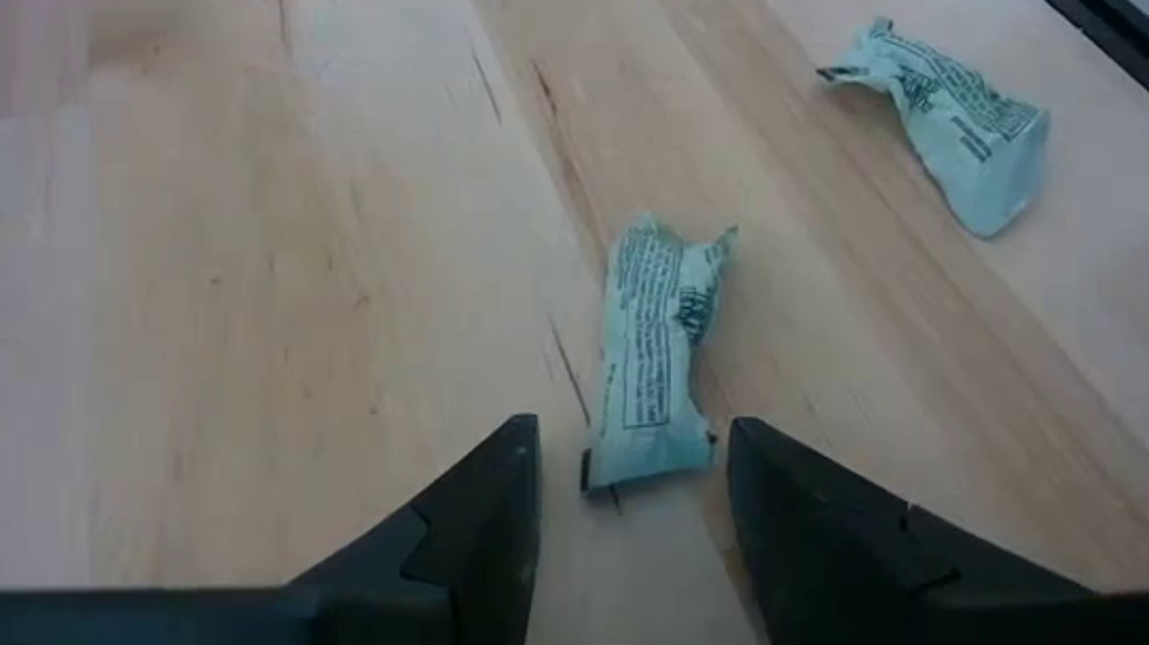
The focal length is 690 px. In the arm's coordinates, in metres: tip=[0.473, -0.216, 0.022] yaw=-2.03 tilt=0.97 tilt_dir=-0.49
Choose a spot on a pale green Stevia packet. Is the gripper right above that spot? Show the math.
Pale green Stevia packet: pixel (661, 299)
Going straight down, the gripper lands at: (638, 447)
Offset right in the image: about 0.003 m
Offset up in the image: about 0.021 m
Image right, in the arm's axes = (cos(yaw), sin(yaw)) = (cos(-2.03), sin(-2.03)) = (-0.443, -0.896)
Image up, in the arm's axes = (-sin(yaw), cos(yaw)) = (0.896, -0.443)
Move = offset right * image right + offset up * image up = 0.003 * (-0.443, -0.896) + 0.021 * (0.896, -0.443) = (0.017, -0.012) m
New position = tip + move = (0.473, -0.216) + (0.017, -0.012) = (0.490, -0.228) m
Length of the move = sqrt(0.017^2 + (-0.012)^2) = 0.021 m
Lined up (within 0.02 m)? 0.021 >= 0.02, so no
